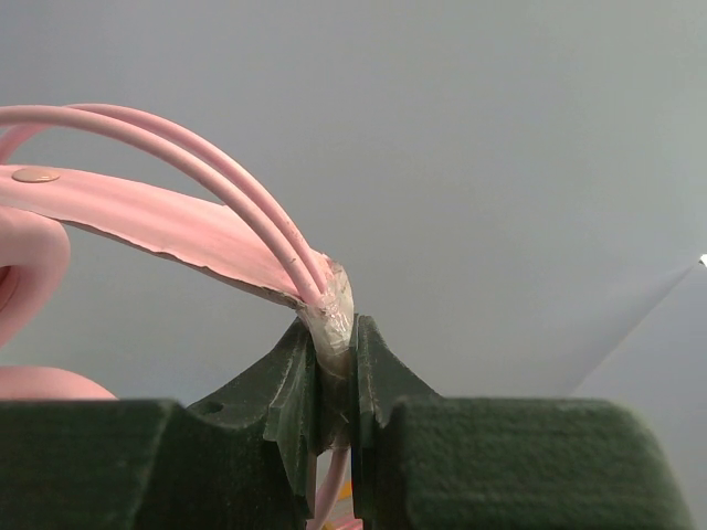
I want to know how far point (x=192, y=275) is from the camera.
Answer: 63.0cm
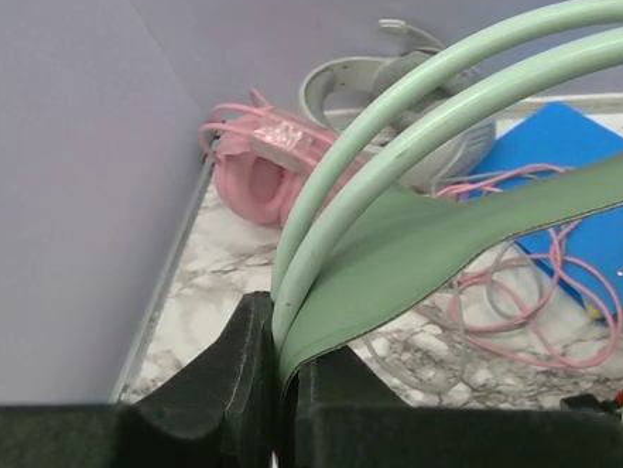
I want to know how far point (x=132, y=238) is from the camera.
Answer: 65.4cm
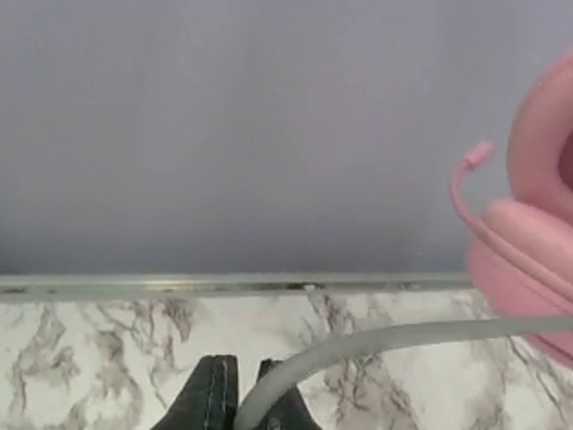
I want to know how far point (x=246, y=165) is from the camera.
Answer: 54.1cm
